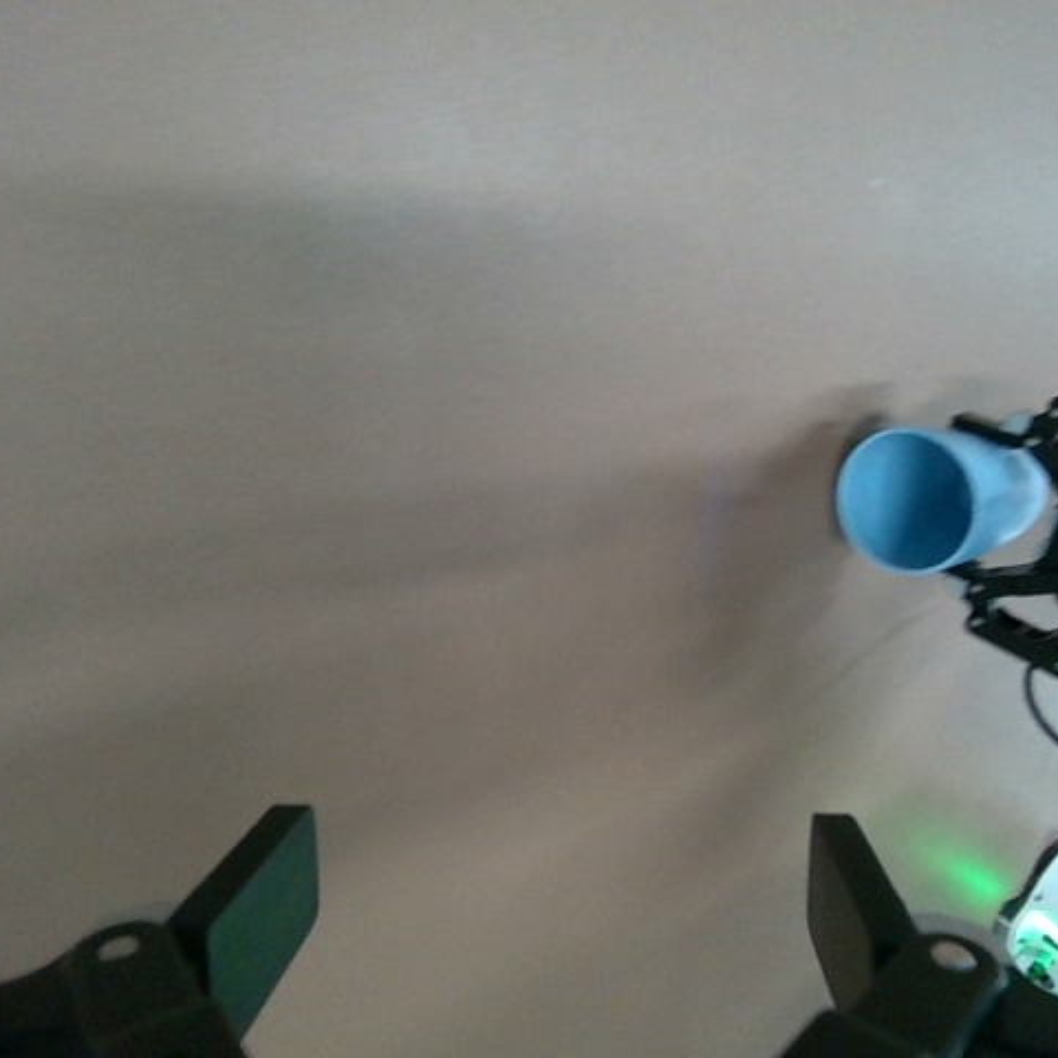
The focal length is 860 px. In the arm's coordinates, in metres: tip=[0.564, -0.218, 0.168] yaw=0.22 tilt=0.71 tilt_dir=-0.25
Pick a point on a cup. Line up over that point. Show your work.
Cup: at (933, 499)
Spot straight below the gripper: (279, 575)
Error right in the picture ≈ 0.356 m
Error up in the picture ≈ -0.049 m (as if seen from straight overhead; perspective puts the point's pixel above the landing spot)
Picture right, in the arm's axes = (cos(yaw), sin(yaw)) = (cos(0.22), sin(0.22)) = (0.976, 0.218)
Picture up, in the arm's axes = (-sin(yaw), cos(yaw)) = (-0.218, 0.976)
Move = error right × picture right + error up × picture up = 0.356 × (0.976, 0.218) + (-0.049) × (-0.218, 0.976) = (0.358, 0.030) m
Goal = tip + move = (0.564, -0.218) + (0.358, 0.030) = (0.922, -0.188) m
Length of the move = √(0.358² + 0.030²) = 0.359 m
Already lined up (within 0.02 m)? 0.359 ≥ 0.02, so no
